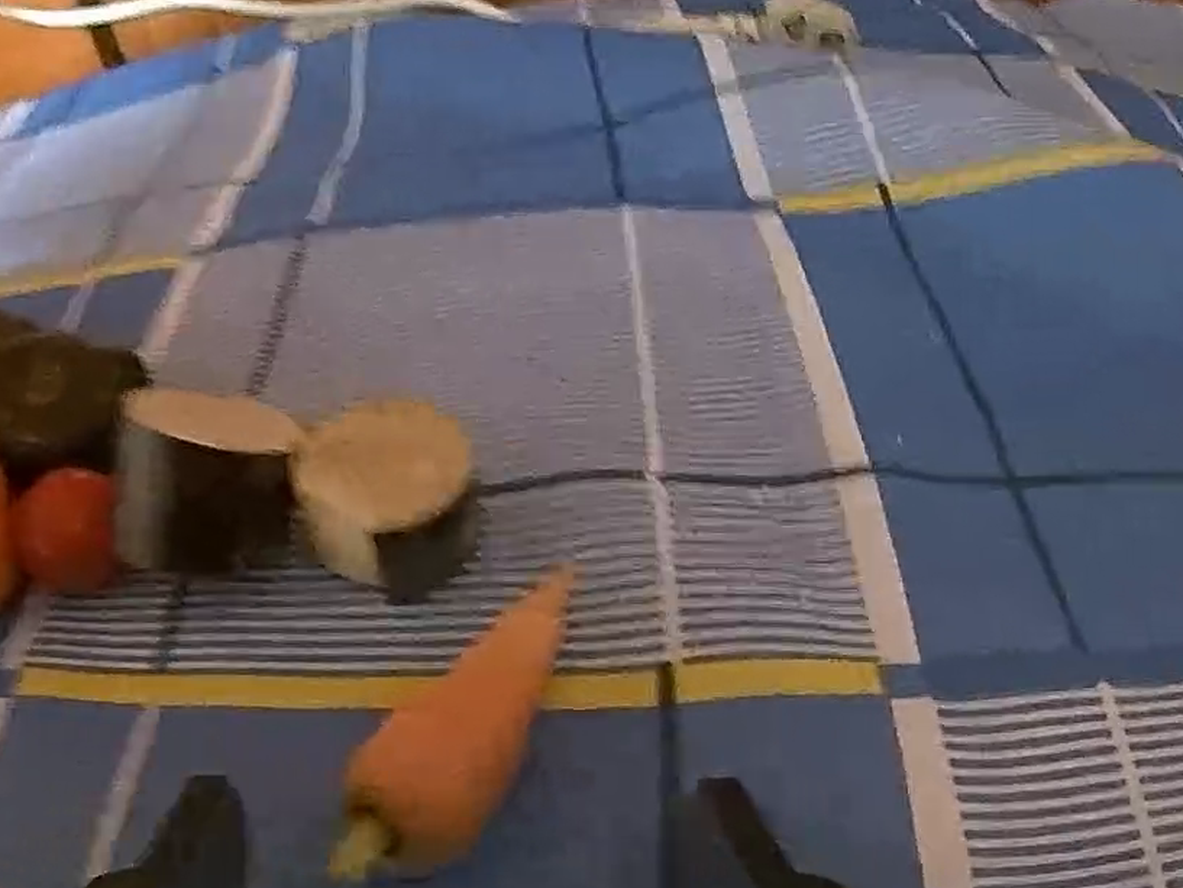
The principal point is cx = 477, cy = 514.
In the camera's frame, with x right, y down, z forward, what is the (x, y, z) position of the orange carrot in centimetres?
(0.1, 2.3, 12.7)

